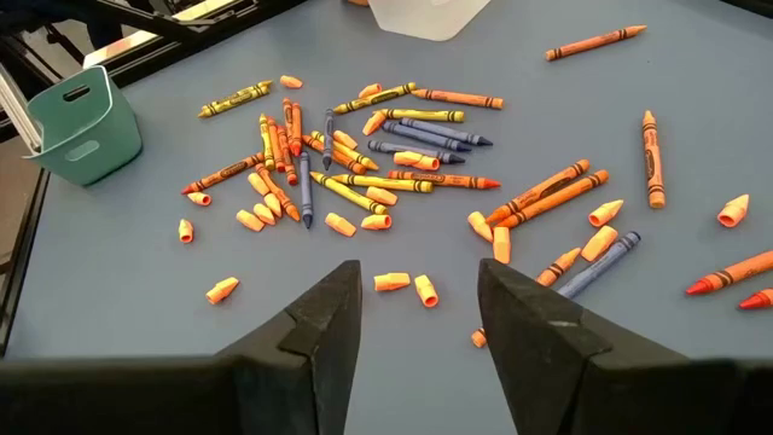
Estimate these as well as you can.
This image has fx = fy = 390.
Input: What's the distance from the claw tips to the orange paper-wrapped crayon at [559, 180]? In cm, please.
Output: 21.7
